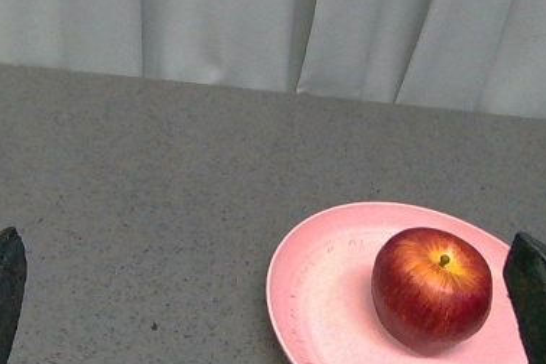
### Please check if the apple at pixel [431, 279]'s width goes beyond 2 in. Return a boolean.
true

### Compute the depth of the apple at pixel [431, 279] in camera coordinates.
38.0 cm

